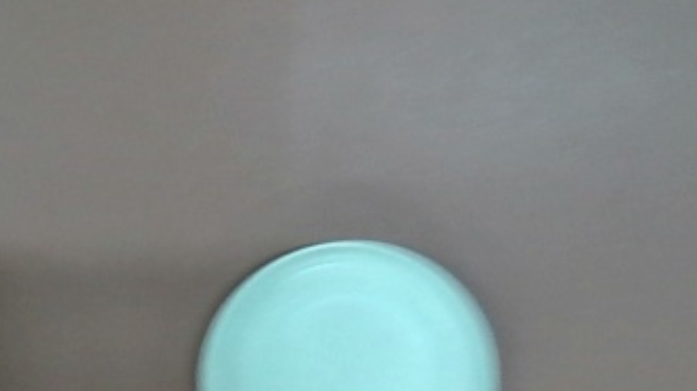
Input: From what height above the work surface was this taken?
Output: It's 0.558m up.
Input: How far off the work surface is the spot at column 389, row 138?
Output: Its height is 0.000m.
